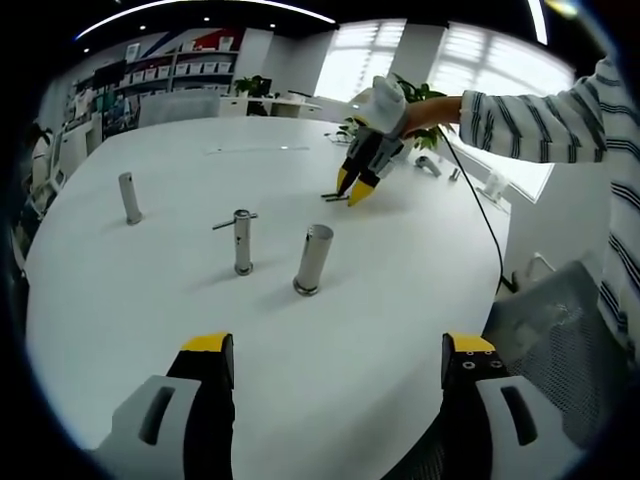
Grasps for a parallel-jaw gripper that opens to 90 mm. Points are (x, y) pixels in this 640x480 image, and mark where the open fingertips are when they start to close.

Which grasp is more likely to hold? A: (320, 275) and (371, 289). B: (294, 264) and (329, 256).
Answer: B

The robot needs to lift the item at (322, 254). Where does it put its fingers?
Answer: [[288, 253], [337, 267]]

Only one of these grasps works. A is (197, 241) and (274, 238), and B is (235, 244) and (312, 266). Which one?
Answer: A

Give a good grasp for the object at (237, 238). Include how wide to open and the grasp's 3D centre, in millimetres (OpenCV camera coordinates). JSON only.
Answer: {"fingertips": [[207, 232], [273, 257]], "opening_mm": 68, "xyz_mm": [-81, 0, 168]}

